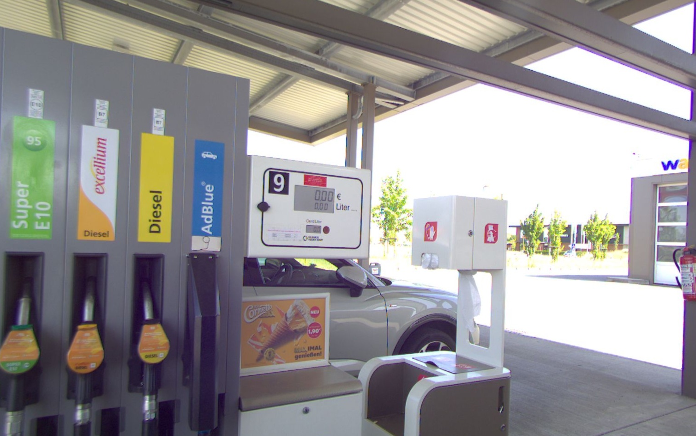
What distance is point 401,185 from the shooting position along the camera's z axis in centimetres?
3353

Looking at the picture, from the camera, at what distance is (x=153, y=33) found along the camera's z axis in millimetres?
1441

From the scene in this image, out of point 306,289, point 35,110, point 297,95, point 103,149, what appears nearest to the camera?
point 35,110

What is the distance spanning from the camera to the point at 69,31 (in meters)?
1.24

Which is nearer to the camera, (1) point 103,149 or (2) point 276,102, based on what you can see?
(1) point 103,149

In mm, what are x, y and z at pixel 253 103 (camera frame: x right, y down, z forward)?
(-340, -391, 1638)

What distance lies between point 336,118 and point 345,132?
29.1ft

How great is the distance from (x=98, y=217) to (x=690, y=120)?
5100 millimetres

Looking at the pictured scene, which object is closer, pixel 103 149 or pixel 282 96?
pixel 103 149

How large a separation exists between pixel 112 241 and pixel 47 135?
35 cm

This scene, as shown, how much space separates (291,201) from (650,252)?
1891 centimetres

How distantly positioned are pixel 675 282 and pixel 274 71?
4.53m

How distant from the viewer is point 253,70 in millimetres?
1571

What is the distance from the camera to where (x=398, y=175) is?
112 ft

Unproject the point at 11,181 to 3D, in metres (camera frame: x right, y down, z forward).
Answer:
(-0.86, -0.09, 1.14)

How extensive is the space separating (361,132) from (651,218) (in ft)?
42.8

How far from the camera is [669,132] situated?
441 centimetres

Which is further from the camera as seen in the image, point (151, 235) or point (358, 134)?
point (358, 134)

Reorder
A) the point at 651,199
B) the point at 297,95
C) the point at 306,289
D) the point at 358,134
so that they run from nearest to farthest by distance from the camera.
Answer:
the point at 297,95
the point at 306,289
the point at 358,134
the point at 651,199

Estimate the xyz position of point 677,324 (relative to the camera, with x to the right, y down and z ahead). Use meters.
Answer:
(3.29, 1.03, 4.55)

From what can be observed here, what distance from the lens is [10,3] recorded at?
1.29 metres

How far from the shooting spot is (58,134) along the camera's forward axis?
3.98 feet

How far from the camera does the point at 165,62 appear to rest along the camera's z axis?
4.46 ft
